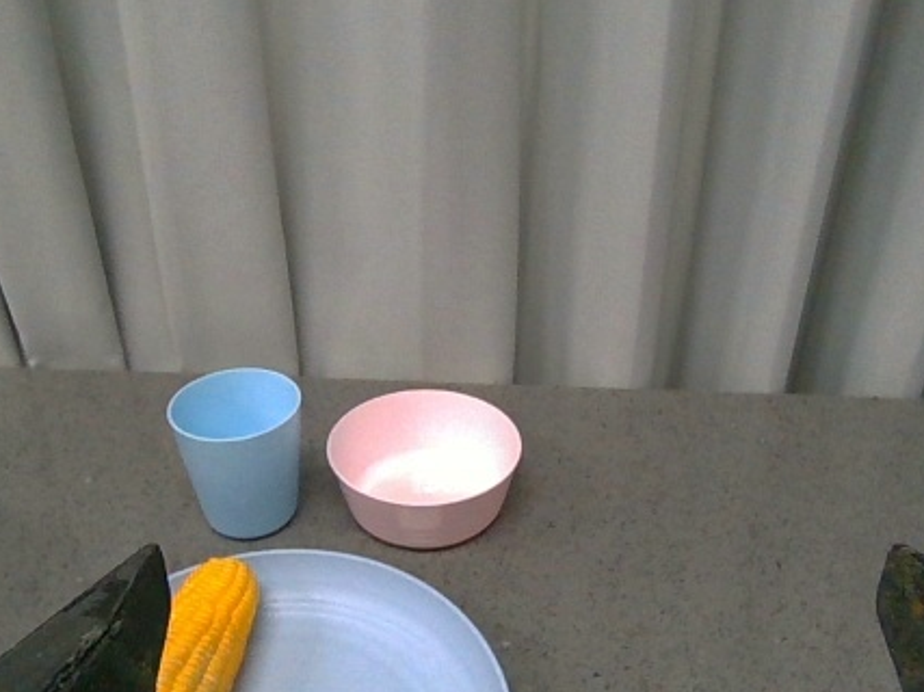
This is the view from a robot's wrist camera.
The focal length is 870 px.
After a 10 cm push forward along its pointing axis, is the end effector still shy of the corn at (215, 602)? True or false?
True

Left of the end effector or right of it, where's the corn at (215, 602)?
Left!

